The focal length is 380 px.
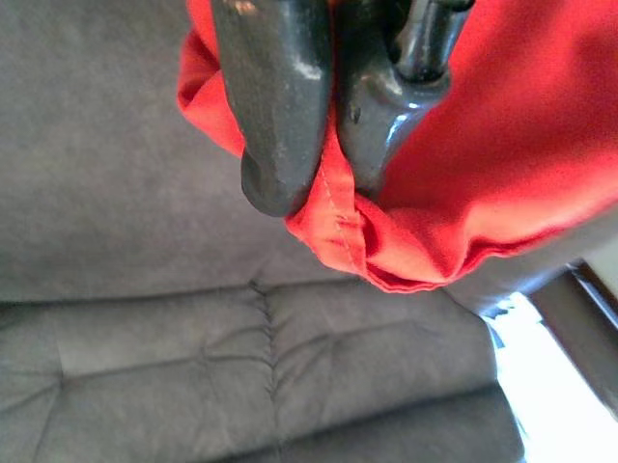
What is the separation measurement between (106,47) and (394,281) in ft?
1.284

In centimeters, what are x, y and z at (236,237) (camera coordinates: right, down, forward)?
(-12.3, 1.2, 62.4)

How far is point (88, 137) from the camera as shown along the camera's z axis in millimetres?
395

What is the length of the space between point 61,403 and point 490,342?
3.273ft

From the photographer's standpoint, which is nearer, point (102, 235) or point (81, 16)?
point (81, 16)

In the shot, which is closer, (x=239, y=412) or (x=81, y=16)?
(x=81, y=16)

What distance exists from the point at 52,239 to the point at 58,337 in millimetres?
223

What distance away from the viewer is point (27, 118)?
1.188 ft

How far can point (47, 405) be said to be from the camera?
599 millimetres

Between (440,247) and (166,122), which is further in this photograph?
(166,122)

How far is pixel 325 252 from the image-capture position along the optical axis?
0.081m

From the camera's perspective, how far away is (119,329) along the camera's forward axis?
665 mm

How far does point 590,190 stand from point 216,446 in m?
0.774

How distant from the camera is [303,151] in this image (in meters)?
0.061

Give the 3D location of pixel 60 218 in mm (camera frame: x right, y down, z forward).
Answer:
(-311, -15, 466)

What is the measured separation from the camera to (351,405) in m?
0.843

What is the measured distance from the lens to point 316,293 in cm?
87.5

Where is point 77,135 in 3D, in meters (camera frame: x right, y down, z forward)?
(-0.242, -0.099, 0.389)

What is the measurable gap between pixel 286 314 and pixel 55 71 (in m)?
0.630

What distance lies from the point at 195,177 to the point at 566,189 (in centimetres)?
44.0

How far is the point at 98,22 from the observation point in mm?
346

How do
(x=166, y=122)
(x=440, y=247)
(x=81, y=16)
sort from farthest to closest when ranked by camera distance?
(x=166, y=122) > (x=81, y=16) > (x=440, y=247)

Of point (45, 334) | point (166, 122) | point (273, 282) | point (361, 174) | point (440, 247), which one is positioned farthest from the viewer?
point (273, 282)
